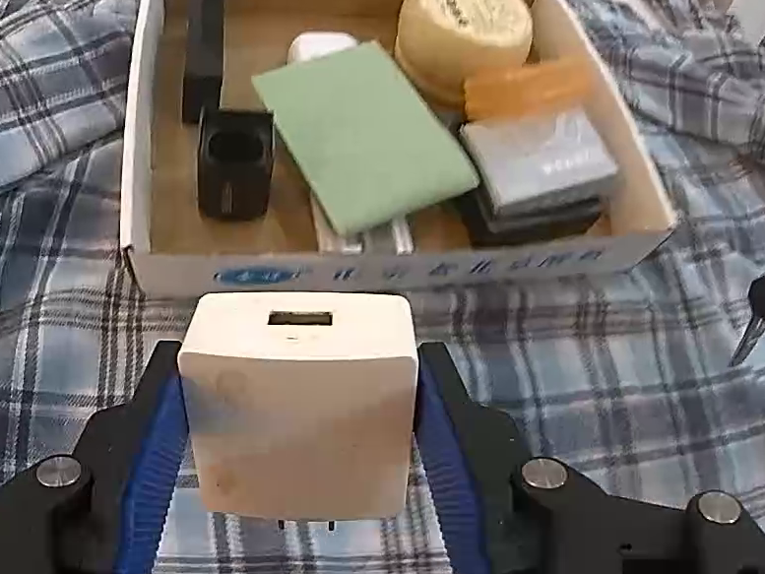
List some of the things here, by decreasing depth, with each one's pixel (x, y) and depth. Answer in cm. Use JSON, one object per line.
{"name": "green cloth", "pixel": [367, 146], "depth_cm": 26.4}
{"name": "black square holder", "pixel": [235, 157], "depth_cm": 24.9}

